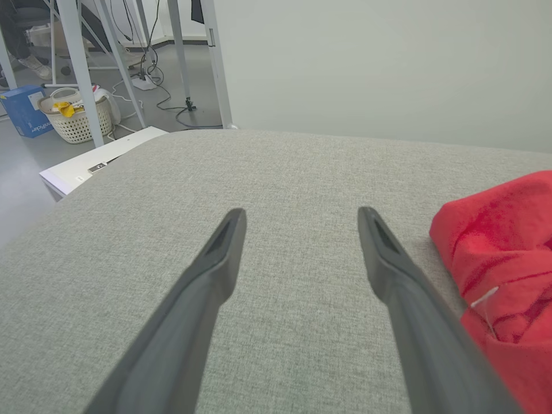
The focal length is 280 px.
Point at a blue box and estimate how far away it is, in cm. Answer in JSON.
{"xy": [19, 99], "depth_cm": 105.3}
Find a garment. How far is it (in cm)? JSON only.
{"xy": [14, 36], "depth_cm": 152.9}
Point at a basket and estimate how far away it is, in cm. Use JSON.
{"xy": [70, 127], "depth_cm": 102.2}
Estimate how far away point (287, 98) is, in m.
0.578
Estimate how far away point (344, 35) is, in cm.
48.2
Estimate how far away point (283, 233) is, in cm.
21.6
